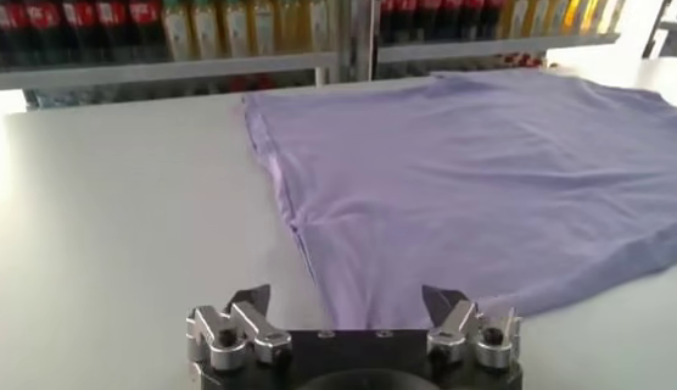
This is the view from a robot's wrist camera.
Estimate the distance from the camera to pixel (x=190, y=49). Report lengths in mm. Digits only. 996
How far is pixel (x=650, y=148) beyond pixel (x=641, y=183) as seen from the camera (mm)? Digits only. 69
Need depth of pixel (x=107, y=382) from the camera. Report lengths in mm. Digits only. 198
Quick one: how much further out is pixel (x=376, y=148) than pixel (x=166, y=367) (mm)? Digits only. 226
What's the distance to pixel (x=609, y=110) from the camera position (mm)? Digits only. 541
Length of the straight line joining pixel (x=650, y=148) and pixel (x=166, y=367) (mm)? Digits only. 506
Judging from the image, how far is pixel (x=376, y=148) from pixel (x=107, y=382) (mm)? Digits only. 318
